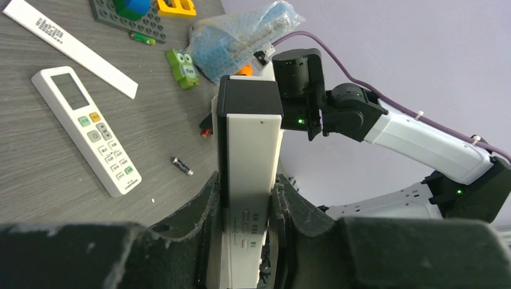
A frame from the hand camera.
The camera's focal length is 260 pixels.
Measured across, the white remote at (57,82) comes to 3.8 centimetres.
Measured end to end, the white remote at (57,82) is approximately 14.9 centimetres.
